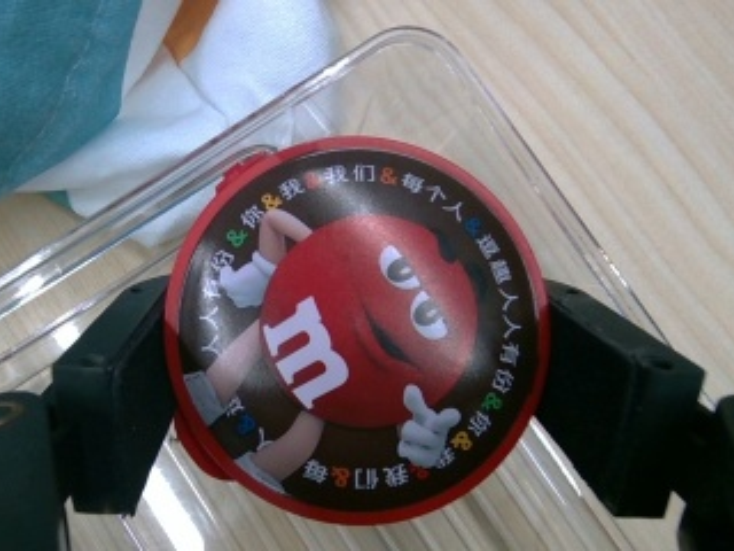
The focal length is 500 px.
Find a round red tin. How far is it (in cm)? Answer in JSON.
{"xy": [356, 329], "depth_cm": 7.4}
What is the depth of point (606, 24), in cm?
18.0
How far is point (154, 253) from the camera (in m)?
0.163
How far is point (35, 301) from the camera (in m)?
0.161
